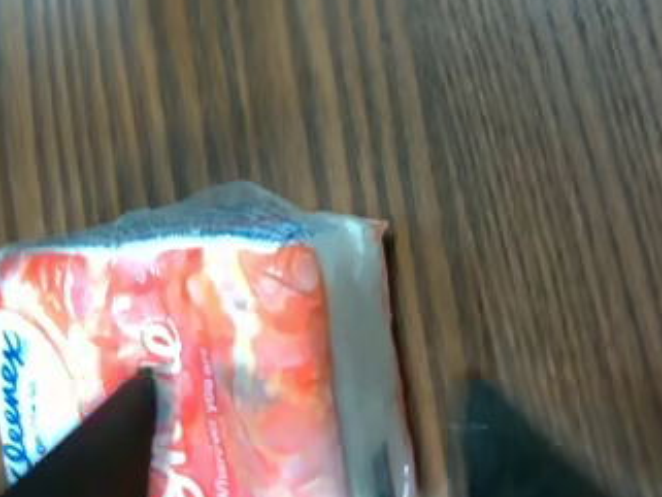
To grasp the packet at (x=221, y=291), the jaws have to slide left.
